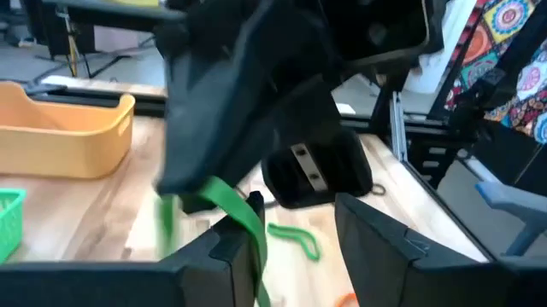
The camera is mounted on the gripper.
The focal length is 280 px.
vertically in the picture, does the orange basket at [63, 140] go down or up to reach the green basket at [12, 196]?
down

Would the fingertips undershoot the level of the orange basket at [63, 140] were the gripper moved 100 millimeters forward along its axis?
yes

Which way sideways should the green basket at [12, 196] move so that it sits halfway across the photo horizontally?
right

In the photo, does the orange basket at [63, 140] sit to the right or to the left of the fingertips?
left

